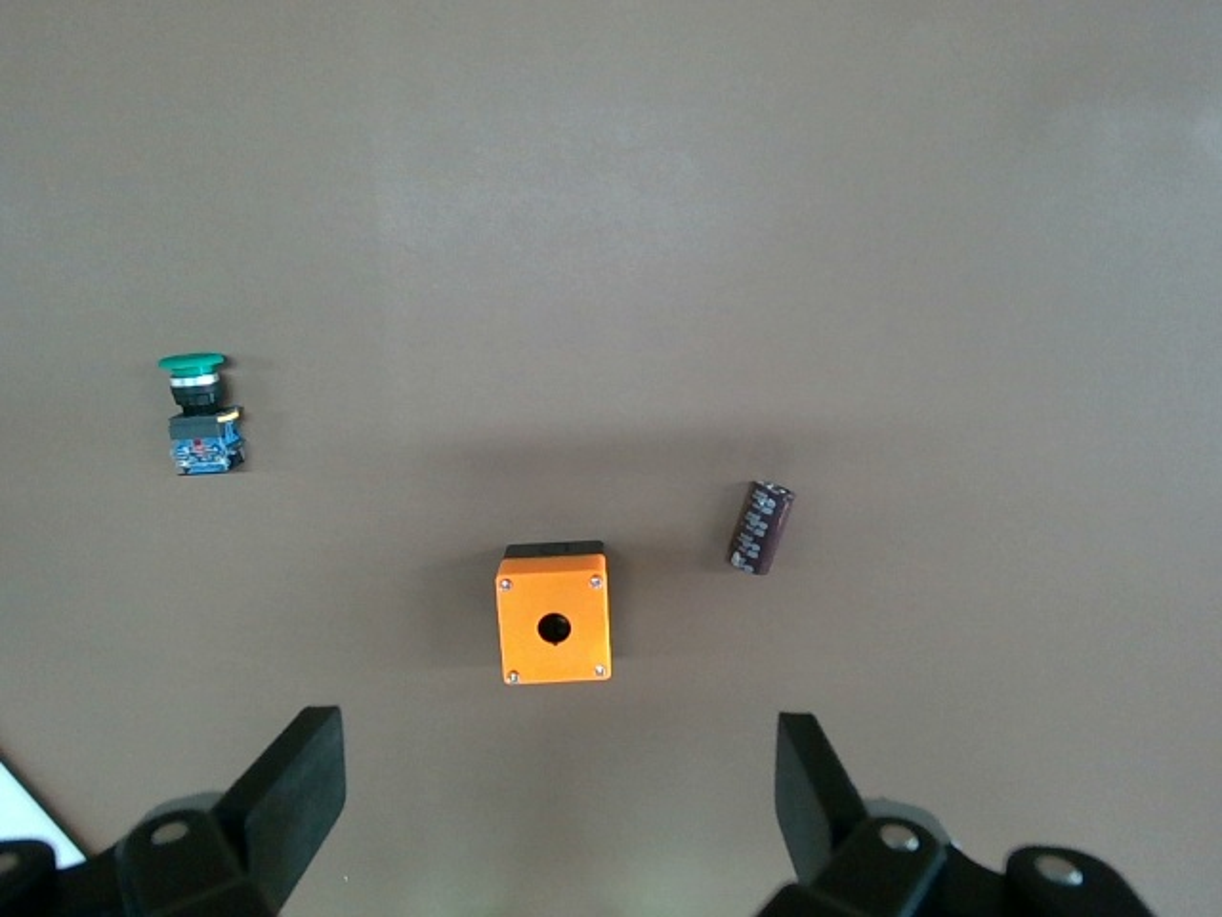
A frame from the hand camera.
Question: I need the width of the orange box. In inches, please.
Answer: 2.8

